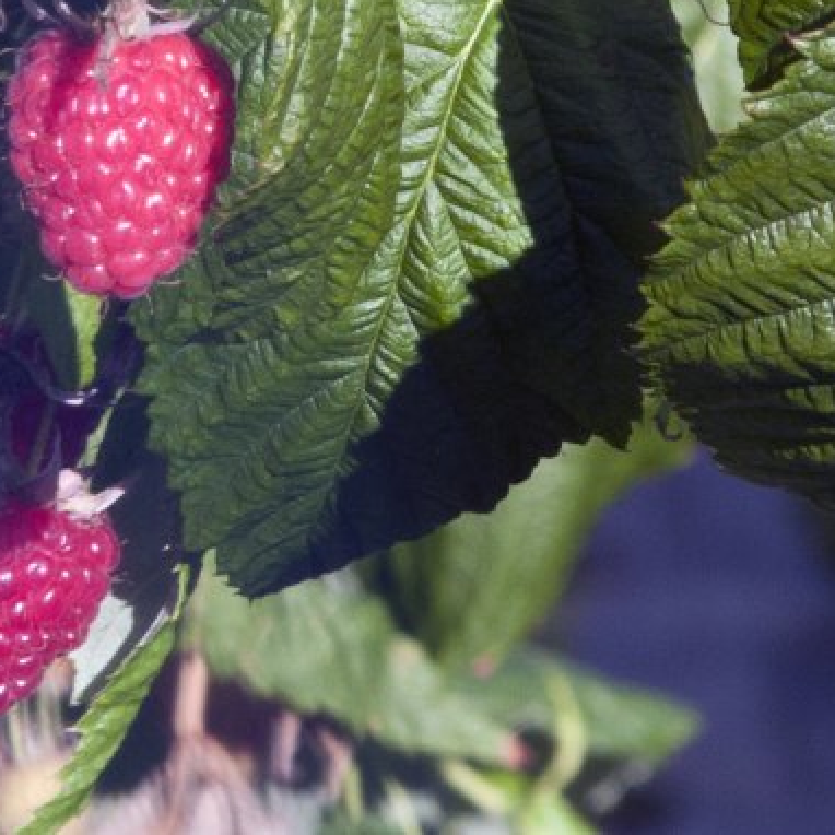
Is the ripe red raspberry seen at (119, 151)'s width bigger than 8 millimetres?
yes

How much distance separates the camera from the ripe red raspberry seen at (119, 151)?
266 millimetres

